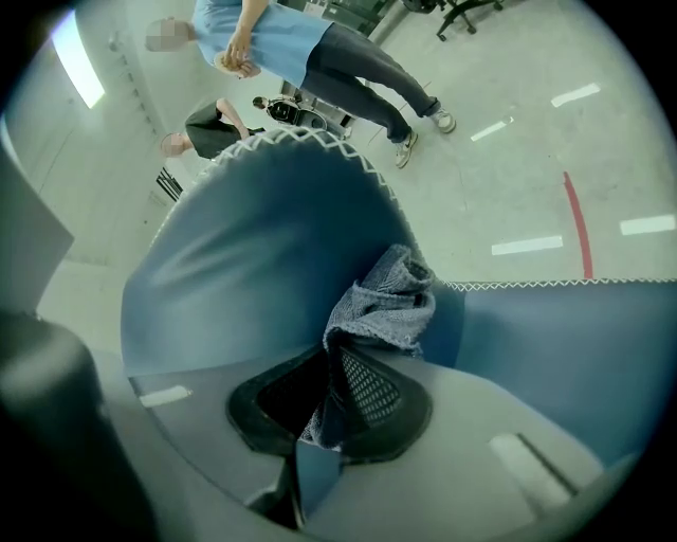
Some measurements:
Q: At what distance from the camera does pixel (226,212) appear? [meters] Format: JSON
A: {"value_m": 0.086}
Q: What's the range from the camera to pixel (238,170)? [meters] Format: JSON
A: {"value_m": 0.071}
Q: From where the camera sits, does pixel (420,159) lie nearer than pixel (304,268)? Format: JSON
A: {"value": false}
Q: I want to know how far pixel (310,305) is from the camera. [meters] Format: JSON
A: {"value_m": 0.108}
Q: how far away is pixel (310,305) from pixel (226,212)
[meters] Format: JSON
A: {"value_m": 0.082}
Q: I'd like the distance from the camera to pixel (241,256). [meters] Format: JSON
A: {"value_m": 0.097}
